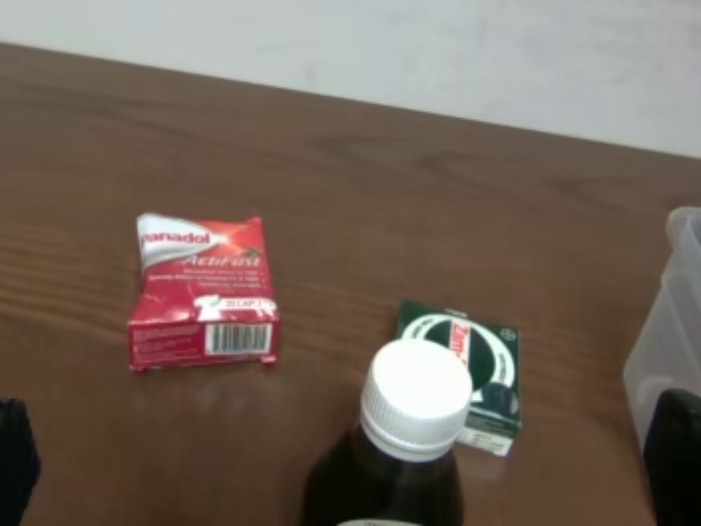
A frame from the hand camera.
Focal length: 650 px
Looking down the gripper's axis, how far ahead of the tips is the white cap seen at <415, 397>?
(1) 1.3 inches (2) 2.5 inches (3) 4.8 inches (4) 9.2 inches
2
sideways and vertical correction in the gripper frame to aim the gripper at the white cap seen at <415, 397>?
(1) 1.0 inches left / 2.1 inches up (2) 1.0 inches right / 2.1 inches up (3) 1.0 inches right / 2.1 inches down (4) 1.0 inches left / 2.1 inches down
3
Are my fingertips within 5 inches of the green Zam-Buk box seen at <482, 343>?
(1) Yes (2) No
2
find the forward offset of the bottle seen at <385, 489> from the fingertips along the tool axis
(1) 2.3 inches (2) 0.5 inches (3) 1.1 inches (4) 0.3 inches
1
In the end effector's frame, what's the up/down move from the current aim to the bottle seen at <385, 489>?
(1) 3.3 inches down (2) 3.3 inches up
1
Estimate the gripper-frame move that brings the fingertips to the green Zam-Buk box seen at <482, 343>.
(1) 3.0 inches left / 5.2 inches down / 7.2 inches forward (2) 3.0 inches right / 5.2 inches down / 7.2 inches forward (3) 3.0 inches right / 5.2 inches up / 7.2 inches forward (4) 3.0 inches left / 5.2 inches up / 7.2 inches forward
2
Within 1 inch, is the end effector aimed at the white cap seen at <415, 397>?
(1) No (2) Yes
1
